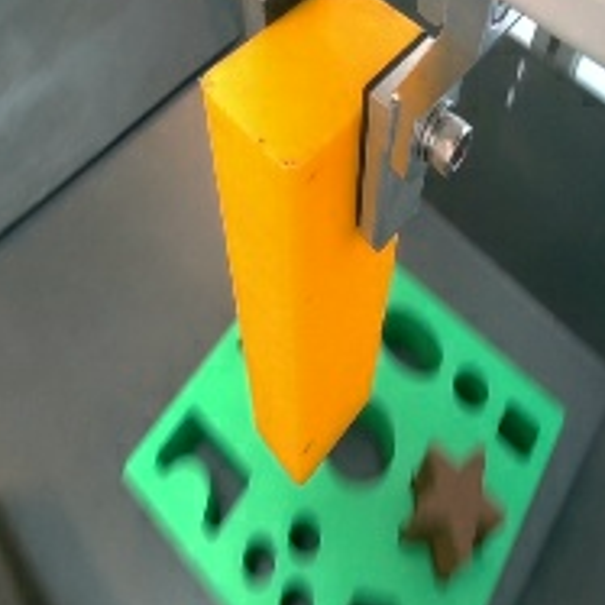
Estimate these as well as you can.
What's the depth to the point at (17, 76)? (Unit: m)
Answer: 0.49 meters.
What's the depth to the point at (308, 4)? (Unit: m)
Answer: 0.13 meters.
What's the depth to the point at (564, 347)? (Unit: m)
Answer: 0.45 meters.
